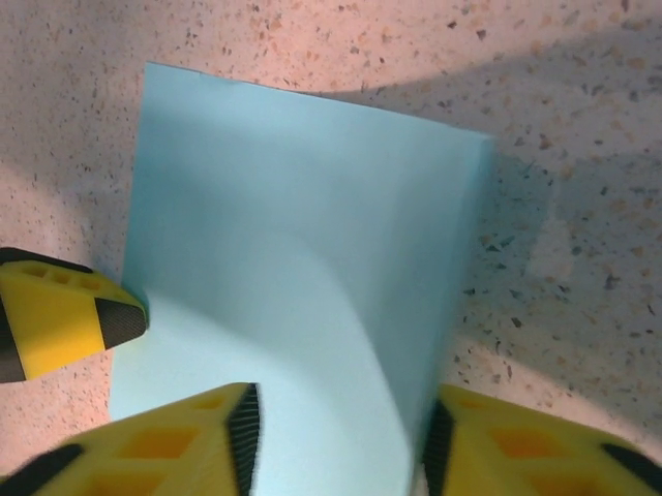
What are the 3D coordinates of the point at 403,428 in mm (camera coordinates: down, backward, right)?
(54, -123, 22)

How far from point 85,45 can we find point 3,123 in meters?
0.116

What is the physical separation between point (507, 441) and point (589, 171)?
63 mm

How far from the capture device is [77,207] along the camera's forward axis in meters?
0.223

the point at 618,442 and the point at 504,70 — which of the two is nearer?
the point at 618,442

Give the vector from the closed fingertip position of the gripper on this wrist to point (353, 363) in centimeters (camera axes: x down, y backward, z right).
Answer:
(0.1, -3.8, 0.5)

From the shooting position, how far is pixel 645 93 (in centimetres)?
8.5

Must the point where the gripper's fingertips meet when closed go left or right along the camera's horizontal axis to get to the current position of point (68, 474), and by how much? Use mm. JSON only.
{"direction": "left", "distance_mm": 38}

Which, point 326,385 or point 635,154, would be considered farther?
point 326,385

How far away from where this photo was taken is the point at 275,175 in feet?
0.464

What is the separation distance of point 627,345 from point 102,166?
0.226 meters

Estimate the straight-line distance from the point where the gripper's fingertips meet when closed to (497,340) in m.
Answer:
0.046

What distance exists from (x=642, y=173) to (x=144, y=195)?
184 mm

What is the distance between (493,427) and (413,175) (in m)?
0.069

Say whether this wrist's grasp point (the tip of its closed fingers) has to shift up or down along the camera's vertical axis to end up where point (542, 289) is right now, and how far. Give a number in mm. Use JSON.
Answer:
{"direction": "up", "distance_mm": 25}

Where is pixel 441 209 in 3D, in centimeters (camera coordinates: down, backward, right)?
(-1.2, -11.0, 3.0)

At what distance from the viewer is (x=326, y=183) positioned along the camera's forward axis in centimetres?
13.0

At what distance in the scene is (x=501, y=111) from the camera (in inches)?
3.96

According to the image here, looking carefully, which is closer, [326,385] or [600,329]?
[600,329]

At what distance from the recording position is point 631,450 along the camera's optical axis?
0.061 metres

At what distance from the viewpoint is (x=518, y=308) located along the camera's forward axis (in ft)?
0.339

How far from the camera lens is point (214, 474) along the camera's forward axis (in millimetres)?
62

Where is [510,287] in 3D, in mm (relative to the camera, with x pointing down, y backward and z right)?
(9, -104, 46)

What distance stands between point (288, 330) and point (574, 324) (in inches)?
3.50

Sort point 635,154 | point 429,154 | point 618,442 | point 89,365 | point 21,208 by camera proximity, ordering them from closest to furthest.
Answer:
point 618,442 → point 635,154 → point 429,154 → point 89,365 → point 21,208

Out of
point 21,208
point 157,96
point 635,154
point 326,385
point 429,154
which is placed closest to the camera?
point 635,154

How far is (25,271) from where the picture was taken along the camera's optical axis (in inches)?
7.04
